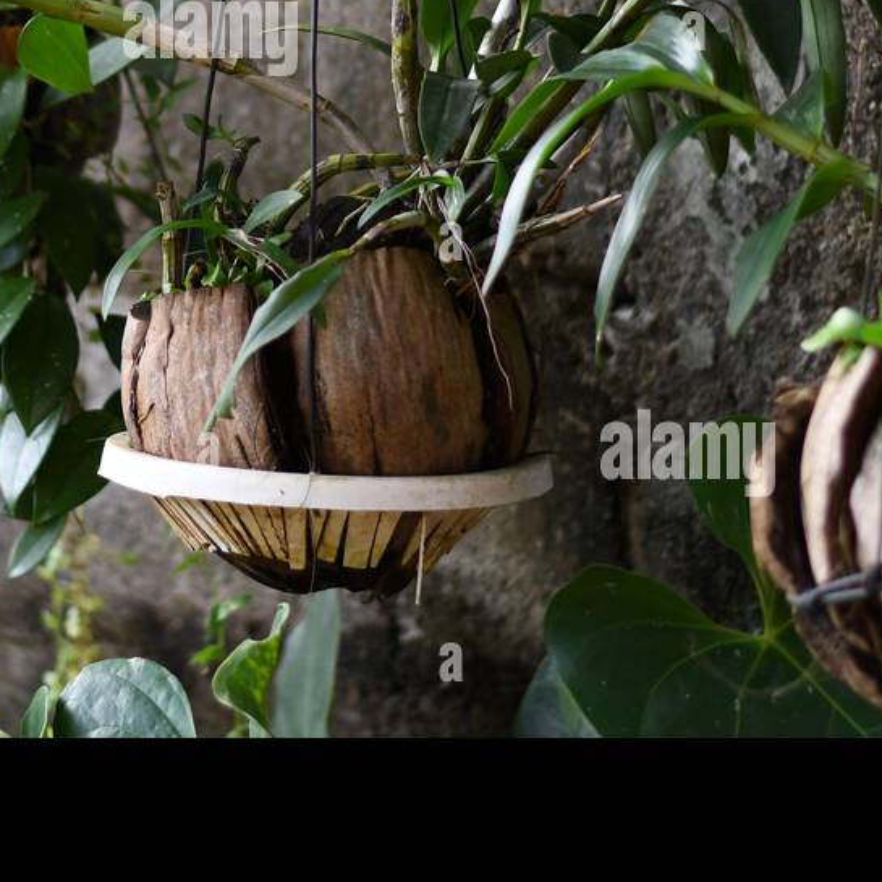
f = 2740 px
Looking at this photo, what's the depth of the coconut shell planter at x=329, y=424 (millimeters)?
1144
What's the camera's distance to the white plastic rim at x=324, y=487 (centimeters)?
113.7
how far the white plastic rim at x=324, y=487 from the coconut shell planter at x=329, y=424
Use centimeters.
2.6
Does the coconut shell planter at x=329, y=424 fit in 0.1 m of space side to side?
Nope
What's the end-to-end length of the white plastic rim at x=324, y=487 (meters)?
0.188
